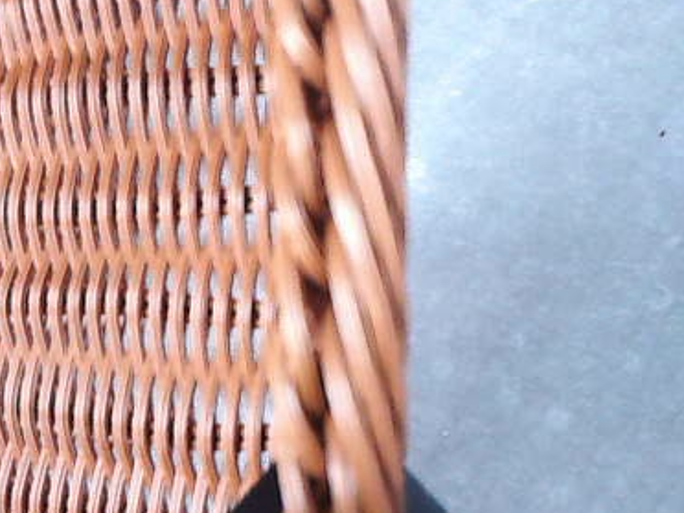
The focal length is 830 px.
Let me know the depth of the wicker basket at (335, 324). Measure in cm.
8.9 cm.
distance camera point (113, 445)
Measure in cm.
19.5 cm.
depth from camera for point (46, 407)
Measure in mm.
203 mm.
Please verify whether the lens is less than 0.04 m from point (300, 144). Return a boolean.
False
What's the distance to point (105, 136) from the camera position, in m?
0.205 m.
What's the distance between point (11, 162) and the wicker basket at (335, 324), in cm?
15.7 cm.
